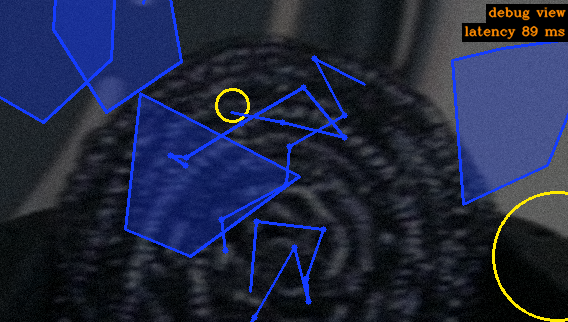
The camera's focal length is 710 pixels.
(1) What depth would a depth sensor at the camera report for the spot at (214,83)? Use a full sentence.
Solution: The photo places the spot at (214,83) at a depth of 8.6 cm.
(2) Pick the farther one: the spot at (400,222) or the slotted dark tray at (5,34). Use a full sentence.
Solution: For the spot at (400,222) versus the slotted dark tray at (5,34), the deeper object is the slotted dark tray at (5,34).
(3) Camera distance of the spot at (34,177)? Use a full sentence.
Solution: From the lens, the spot at (34,177) is about 19.0 cm away.
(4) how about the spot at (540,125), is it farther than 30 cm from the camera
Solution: no
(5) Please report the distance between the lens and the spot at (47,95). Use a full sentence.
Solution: The spot at (47,95) appears at a camera distance of 19.3 cm.
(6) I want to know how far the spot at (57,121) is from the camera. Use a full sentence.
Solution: The spot at (57,121) has a depth from the camera of 19.2 cm.
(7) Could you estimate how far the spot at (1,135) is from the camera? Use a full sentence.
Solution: From where the picture was taken, the spot at (1,135) is about 19.0 cm away.
